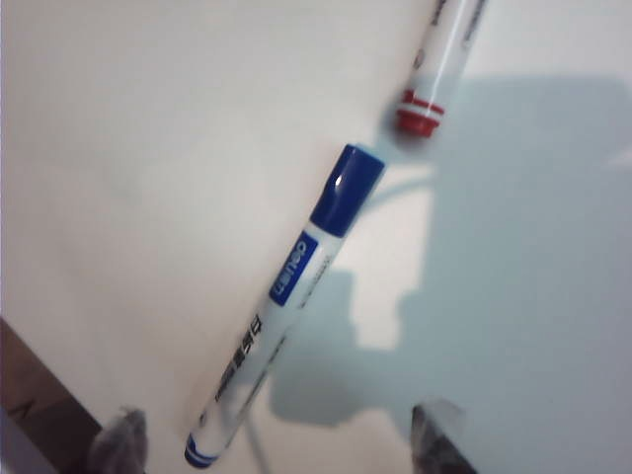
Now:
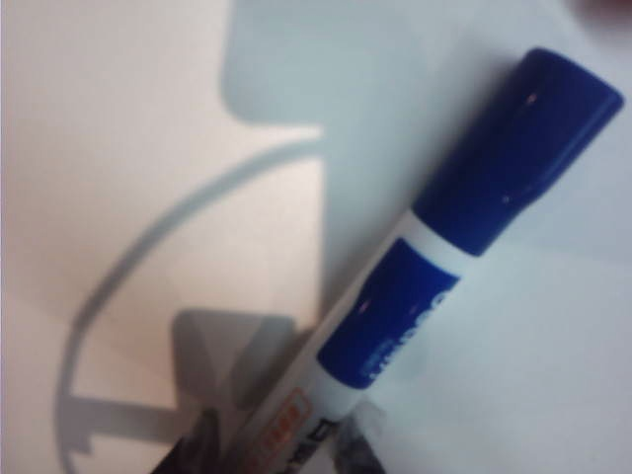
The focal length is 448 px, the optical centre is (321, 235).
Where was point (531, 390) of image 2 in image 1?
[427, 319]
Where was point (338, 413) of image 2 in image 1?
moved
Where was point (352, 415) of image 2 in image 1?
on the gripper
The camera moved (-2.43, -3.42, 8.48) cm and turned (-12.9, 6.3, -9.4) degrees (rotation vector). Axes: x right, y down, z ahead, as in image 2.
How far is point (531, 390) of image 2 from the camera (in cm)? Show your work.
Match in image 1: (427, 319)
Lens distortion: small
With the camera's turn undone = (427, 319) rotated by (12.9, -6.3, 9.4) degrees = (368, 228)
Shift in x = 368 − 531 = -163 px
Pixels from centre = 368 − 321 = 47 px
Depth = (focal length × move right − pixels from centre × move ahead) / shift = (448 × (-2.43) − 47 × 8.48) / (-163) = (-1088.64 − 398.56) / (-163) = -1487.2 / (-163) = 9.1 cm
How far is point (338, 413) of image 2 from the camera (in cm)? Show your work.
Match in image 1: it moved, so can't triangulate
Estimated depth ≈ 8.5 cm
